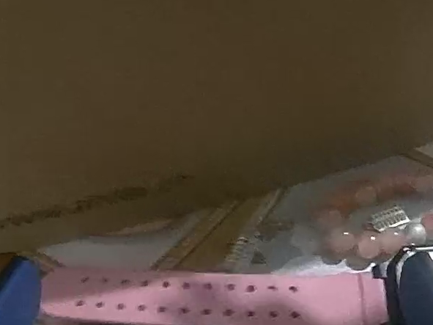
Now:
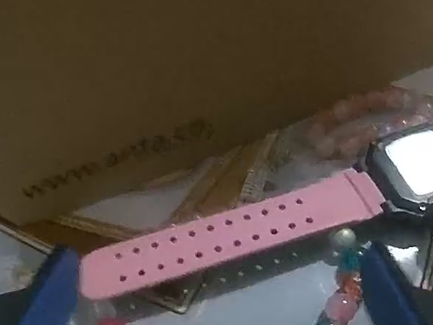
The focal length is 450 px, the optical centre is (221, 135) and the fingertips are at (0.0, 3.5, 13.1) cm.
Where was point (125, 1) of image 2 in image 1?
[104, 42]
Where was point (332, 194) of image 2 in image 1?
[332, 292]
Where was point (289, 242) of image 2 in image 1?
out of view
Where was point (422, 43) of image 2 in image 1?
out of view
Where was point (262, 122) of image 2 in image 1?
[262, 177]
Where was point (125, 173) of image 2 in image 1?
[96, 217]
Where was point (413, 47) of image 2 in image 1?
out of view
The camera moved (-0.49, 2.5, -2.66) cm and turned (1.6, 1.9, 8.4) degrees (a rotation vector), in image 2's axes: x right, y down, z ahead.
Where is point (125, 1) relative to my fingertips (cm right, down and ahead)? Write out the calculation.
Same point in image 1: (104, 42)
Lens distortion: small
Corrected for the turn = (104, 42) rotated by (-1.6, -1.9, -8.4) degrees = (77, 73)
Disparity in y = 73 - 1 = 72 px
Pixels from centre = 73 - 135 = -62 px
Depth = (focal length · move down - pixels from centre · move ahead) / disparity = (450 · 2.5 - (-62) · (-2.66)) / 72 = (1125 - 164.92) / 72 = 960.08 / 72 = 13.3 cm
Right of the camera ≈ -3.0 cm
Down from the camera ≈ -4.2 cm
Offset = (right, down, depth) - fingertips = (-3.0, -4.2, 13.3) - (0.0, 3.5, 13.1) = (-3.0, -7.7, 0.2) cm
Is that point where the fingertips would close? no
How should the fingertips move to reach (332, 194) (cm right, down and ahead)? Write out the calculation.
Same point in image 1: (332, 292)
Lens distortion: significant, but it mostly cancels in the depth
Corrected for the turn = (332, 292) rotated by (-1.6, -1.9, -8.4) degrees = (340, 288)
Disparity in y = 288 - 194 = 94 px
Pixels from centre = 288 - 135 = 153 px
Depth = (focal length · move down - pixels from centre · move ahead) / disparity = (450 · 2.5 - 153 · (-2.66)) / 94 = (1125 - (-406.98)) / 94 = 1531.98 / 94 = 16.3 cm
Right of the camera = (x - centre x) · depth / focal length = (332 - 221) · 16.3 / 450 = 4.0 cm
Down from the camera = (y - centre y) · depth / focal length = (194 - 135) · 16.3 / 450 = 2.1 cm
Offset = (right, down, depth) - fingertips = (4.0, 2.1, 16.3) - (0.0, 3.5, 13.1) = (4.0, -1.4, 3.2) cm
Is that point where the fingertips would close? no
